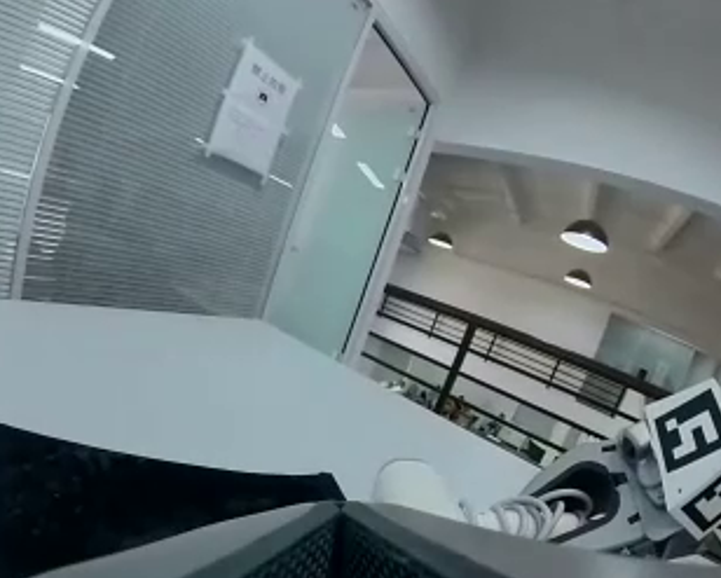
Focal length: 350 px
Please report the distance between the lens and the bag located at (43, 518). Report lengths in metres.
around 0.16 metres
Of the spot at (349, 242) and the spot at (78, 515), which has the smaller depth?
the spot at (78, 515)
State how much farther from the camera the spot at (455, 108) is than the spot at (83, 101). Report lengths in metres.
around 1.67 metres
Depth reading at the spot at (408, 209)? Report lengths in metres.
around 2.47 metres
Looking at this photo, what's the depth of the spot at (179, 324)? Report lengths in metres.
around 0.72 metres
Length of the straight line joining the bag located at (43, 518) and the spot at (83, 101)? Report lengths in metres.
around 1.14 metres
